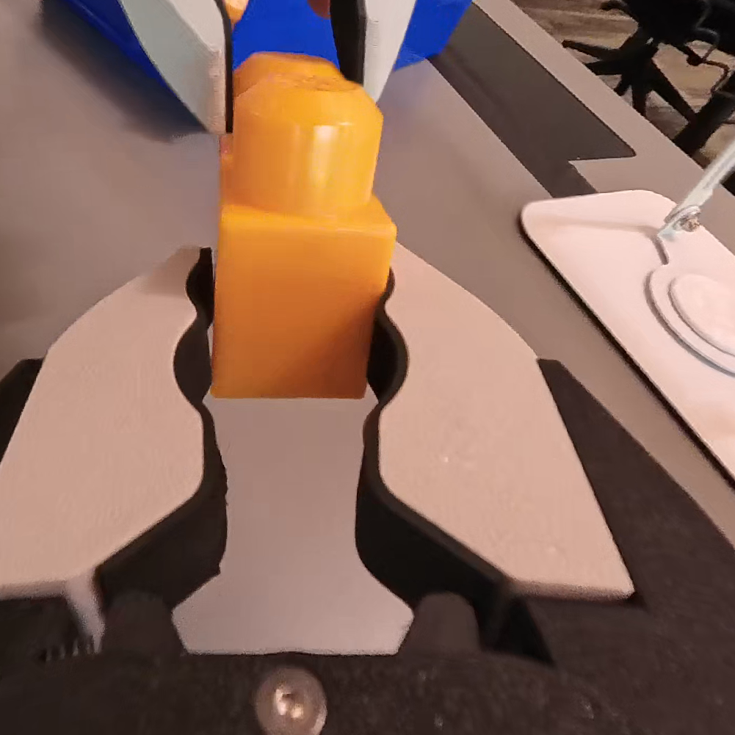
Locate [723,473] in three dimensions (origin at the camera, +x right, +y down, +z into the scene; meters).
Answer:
(0.169, 0.047, 0.325)

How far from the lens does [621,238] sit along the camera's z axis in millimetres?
413

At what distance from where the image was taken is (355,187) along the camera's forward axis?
0.101 meters

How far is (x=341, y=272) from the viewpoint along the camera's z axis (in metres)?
0.105

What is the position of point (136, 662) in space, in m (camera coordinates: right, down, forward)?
(-0.021, 0.025, 0.054)

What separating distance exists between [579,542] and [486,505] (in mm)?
10

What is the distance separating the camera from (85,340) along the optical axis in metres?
0.092

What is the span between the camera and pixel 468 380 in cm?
9.3

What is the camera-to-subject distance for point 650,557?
7.3 centimetres

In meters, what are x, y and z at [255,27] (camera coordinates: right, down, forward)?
(-0.058, -0.175, 0.277)

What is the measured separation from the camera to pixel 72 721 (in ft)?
0.164

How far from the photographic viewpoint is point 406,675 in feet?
0.185

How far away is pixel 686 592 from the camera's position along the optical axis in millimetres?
70
